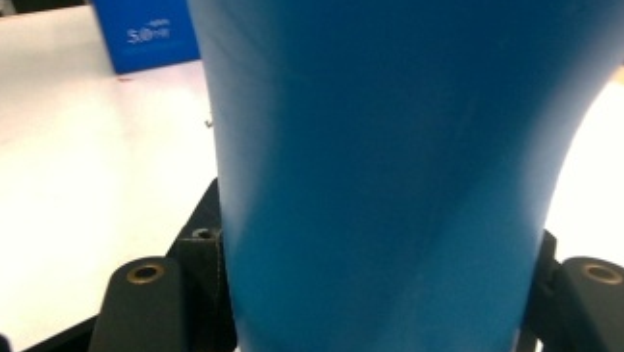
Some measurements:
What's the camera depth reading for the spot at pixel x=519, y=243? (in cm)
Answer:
6.1
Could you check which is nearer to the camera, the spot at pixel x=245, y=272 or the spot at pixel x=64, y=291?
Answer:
spot at pixel x=245, y=272
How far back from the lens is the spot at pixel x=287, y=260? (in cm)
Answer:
5.9
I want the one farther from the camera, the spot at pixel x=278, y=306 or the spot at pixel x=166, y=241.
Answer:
spot at pixel x=166, y=241
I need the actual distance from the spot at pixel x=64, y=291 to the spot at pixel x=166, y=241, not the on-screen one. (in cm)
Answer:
4.8
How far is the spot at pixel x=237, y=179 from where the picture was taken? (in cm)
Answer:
5.9
